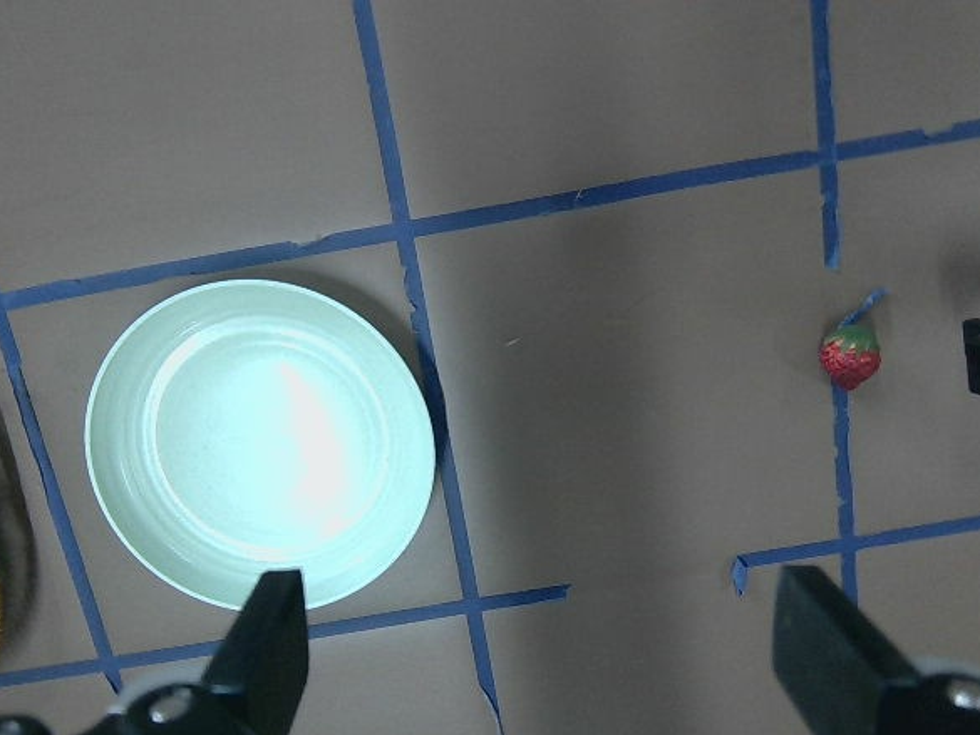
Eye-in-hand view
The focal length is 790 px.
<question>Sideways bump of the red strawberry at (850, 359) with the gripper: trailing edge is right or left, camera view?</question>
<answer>Left</answer>
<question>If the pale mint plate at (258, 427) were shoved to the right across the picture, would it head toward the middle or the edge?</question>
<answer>The middle</answer>
